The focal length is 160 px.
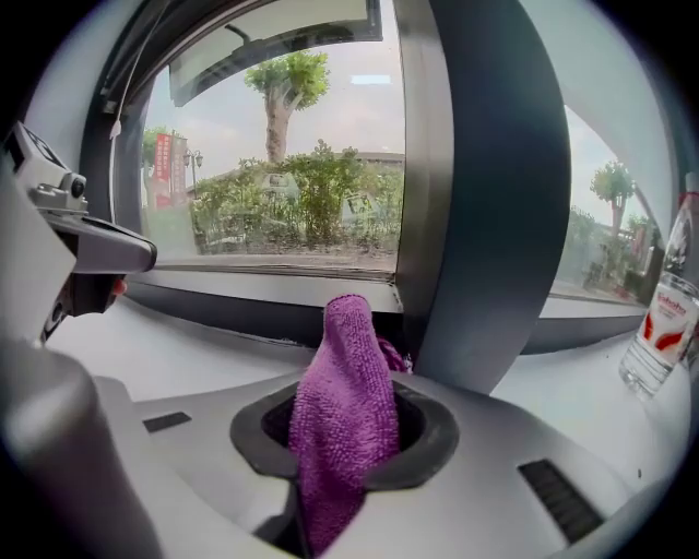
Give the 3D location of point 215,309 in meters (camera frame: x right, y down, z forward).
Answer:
(-0.151, 0.029, 0.156)

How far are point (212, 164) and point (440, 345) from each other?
1.199 feet

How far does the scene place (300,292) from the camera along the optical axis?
0.16 meters

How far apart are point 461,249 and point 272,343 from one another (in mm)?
176

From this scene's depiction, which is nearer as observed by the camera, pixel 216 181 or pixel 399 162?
pixel 399 162

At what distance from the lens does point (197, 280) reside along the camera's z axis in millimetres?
183

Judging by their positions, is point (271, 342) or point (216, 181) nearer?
point (271, 342)

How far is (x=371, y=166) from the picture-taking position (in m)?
0.17

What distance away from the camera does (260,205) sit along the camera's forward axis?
0.663 feet

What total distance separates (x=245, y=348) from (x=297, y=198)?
7.40 inches

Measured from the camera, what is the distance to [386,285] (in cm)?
17.9

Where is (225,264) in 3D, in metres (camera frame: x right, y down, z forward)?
(-0.201, -0.031, 0.231)

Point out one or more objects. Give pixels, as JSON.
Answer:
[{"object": "purple cloth", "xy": [346, 404]}]

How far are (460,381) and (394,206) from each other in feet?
0.59

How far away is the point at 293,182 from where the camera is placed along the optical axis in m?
0.19

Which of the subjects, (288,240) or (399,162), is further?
(288,240)

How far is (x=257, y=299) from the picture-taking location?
143 millimetres

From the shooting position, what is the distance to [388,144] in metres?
0.15
